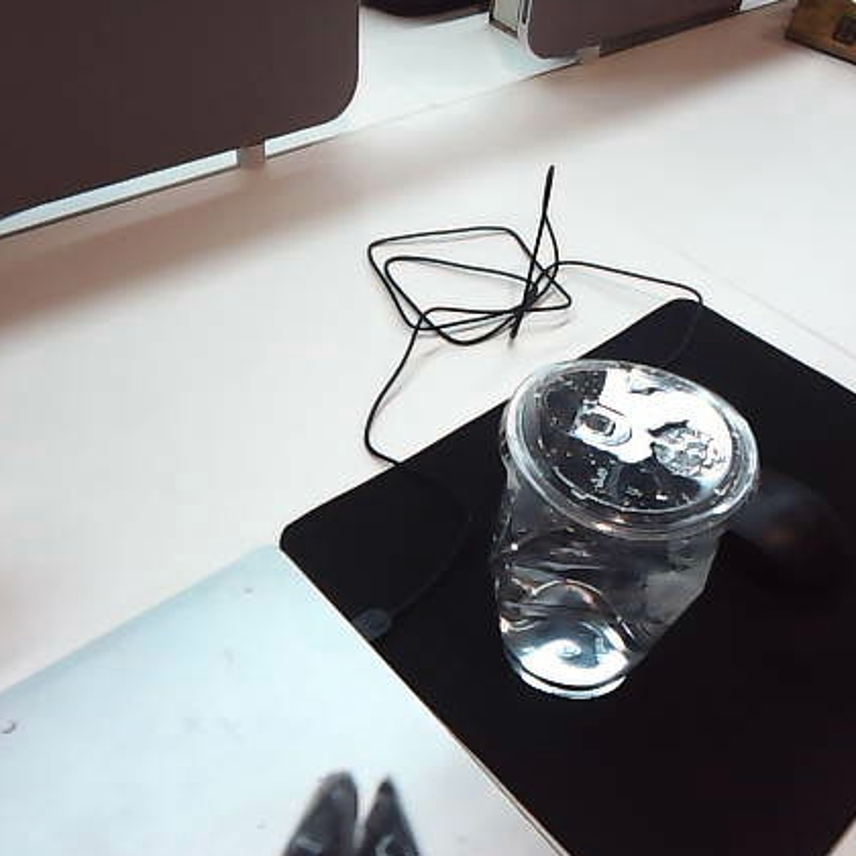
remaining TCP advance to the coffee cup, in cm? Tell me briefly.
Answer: About 21.7 cm, forward only.
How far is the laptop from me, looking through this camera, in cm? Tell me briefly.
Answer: Depth: 37.6 cm.
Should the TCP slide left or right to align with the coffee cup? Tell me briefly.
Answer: Pretty sure it's right.
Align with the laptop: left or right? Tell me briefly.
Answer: Going by the photo, left.
